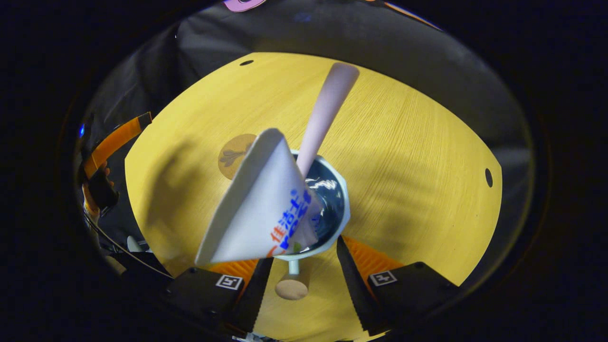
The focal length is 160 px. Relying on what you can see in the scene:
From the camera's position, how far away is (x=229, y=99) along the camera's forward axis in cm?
27.8

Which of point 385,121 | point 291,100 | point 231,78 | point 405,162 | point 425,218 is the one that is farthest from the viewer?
point 231,78

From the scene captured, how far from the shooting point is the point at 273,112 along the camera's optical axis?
244 millimetres

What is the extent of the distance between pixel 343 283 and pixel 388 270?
0.374ft

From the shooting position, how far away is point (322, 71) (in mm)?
290

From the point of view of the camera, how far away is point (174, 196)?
0.668ft

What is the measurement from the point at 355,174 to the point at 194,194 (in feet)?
0.814

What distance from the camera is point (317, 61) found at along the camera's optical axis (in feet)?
1.038

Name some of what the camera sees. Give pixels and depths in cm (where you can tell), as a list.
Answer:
- round brown coaster (235,154): 21.8 cm
- pale blue-green cup (339,212)
- pink toothbrush (327,114)
- white toothpaste tube (259,204)
- yellow desktop (403,156): 19.2 cm

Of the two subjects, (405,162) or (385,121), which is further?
(385,121)

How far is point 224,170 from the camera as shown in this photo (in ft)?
0.687

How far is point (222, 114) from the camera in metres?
0.259

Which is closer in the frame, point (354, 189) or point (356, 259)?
point (356, 259)

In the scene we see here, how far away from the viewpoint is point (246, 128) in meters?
0.237

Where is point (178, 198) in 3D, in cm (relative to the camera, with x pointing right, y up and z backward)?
(-22.5, -4.7, -20.2)

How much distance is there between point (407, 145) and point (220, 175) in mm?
297

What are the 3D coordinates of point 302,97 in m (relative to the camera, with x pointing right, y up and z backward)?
(-0.003, 0.167, -0.253)

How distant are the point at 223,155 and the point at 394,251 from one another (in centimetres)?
29.4
